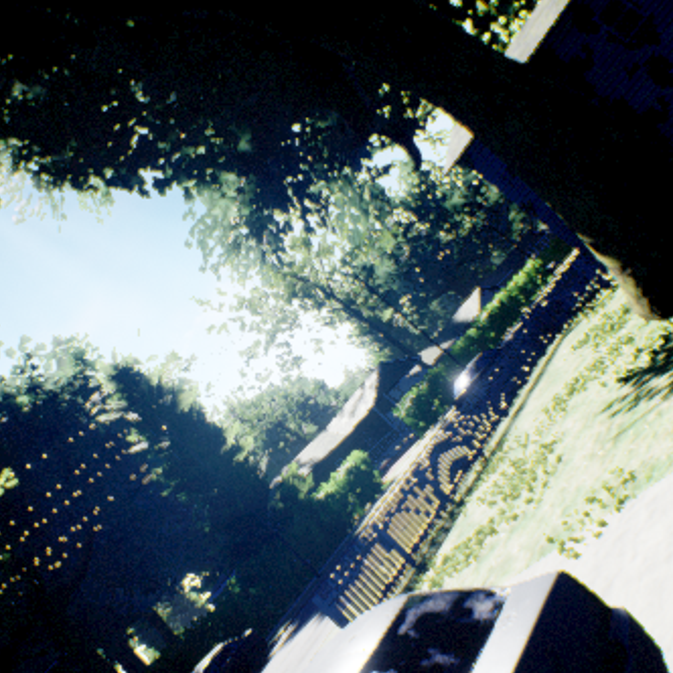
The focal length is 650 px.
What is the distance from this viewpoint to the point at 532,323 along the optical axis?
25.8 m

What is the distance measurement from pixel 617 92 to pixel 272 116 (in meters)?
14.8

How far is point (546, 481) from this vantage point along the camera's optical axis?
1075 centimetres

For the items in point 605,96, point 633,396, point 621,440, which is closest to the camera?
point 621,440

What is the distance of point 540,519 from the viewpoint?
9582mm

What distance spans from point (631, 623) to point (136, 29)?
18.6m

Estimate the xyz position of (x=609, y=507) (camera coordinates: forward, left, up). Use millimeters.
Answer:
(7820, -3102, -1996)

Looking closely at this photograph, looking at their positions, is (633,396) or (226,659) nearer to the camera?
(633,396)

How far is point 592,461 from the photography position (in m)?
9.75

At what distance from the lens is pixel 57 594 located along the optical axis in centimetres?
5328

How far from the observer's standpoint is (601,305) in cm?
2162

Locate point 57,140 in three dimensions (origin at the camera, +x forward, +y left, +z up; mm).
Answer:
(18934, 8423, 5868)

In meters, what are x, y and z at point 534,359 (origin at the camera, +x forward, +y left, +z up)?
(23.79, -6.82, -0.87)

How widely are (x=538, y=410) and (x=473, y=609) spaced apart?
43.0ft

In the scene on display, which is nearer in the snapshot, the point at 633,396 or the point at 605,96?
the point at 633,396

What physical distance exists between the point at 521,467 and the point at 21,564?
47.9 m

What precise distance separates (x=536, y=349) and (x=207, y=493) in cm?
2382

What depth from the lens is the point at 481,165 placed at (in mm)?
30373

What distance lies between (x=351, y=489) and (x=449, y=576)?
89.7 ft

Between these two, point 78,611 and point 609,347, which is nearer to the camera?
point 609,347

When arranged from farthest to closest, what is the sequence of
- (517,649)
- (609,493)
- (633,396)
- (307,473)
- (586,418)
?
(307,473) > (586,418) > (633,396) > (609,493) > (517,649)

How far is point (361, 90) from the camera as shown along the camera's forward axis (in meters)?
19.6

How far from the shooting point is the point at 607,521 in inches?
296
